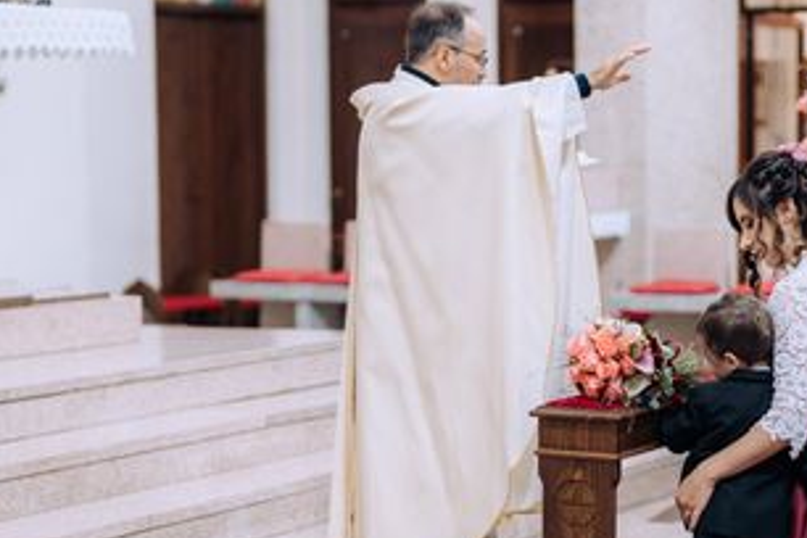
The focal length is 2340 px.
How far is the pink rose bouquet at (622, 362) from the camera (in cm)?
525.8
